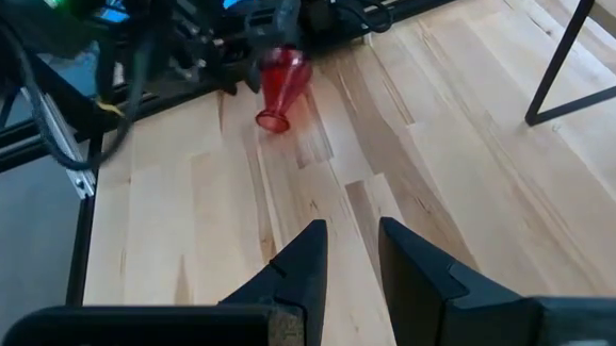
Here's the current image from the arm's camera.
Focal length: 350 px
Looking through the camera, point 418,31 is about 463mm away.
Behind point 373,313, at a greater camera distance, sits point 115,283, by 87mm.
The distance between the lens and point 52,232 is 461mm.
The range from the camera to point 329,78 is 462mm.
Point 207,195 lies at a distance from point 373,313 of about 235mm.
